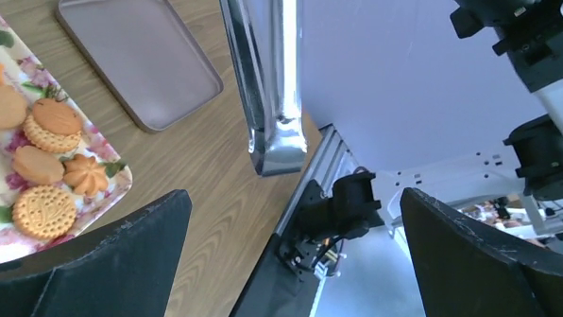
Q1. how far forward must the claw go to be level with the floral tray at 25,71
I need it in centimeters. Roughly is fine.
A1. The floral tray at 25,71: 21cm.

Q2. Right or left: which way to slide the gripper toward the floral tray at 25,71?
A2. My answer: left.

